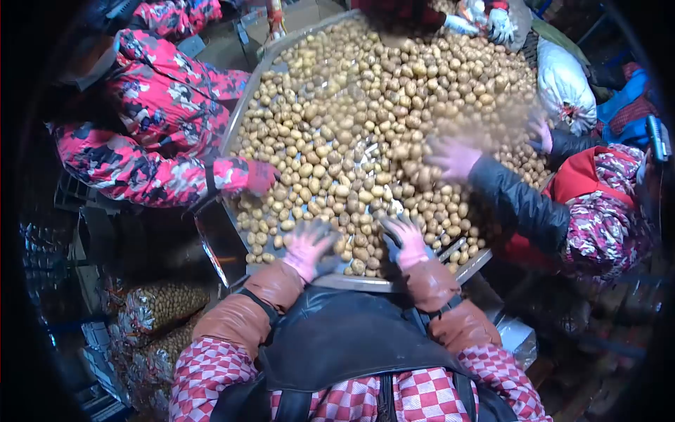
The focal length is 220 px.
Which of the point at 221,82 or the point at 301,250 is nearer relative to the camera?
the point at 301,250

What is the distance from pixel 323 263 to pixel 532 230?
52.6 cm

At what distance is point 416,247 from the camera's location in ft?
1.510

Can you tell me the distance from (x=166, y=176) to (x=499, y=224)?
2.715 feet

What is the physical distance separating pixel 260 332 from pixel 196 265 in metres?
1.447

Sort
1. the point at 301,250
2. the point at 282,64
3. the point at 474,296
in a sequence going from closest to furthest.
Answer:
the point at 301,250, the point at 282,64, the point at 474,296

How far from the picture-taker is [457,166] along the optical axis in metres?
0.513

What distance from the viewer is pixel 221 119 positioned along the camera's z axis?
58.8cm

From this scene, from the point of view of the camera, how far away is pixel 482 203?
55.7cm

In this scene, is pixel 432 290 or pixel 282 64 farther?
pixel 282 64

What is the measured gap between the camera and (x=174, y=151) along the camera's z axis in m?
0.449

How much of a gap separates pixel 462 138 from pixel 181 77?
0.766 m

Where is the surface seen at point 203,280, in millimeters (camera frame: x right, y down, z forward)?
(-1190, 558, 1374)

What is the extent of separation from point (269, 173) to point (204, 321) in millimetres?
383

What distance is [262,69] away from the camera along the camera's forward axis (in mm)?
612

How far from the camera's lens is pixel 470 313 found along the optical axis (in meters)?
0.346

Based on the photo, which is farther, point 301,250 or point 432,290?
point 301,250

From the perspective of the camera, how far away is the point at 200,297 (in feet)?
3.823

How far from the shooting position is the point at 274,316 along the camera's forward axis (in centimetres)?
40.1

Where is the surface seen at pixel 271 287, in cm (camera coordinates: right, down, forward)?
(-17.0, 16.2, 41.3)

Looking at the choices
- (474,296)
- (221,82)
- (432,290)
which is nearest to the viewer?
(432,290)

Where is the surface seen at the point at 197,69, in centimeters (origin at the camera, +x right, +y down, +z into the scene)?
(-46.9, -43.2, 42.0)

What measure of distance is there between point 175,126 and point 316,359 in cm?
59.3
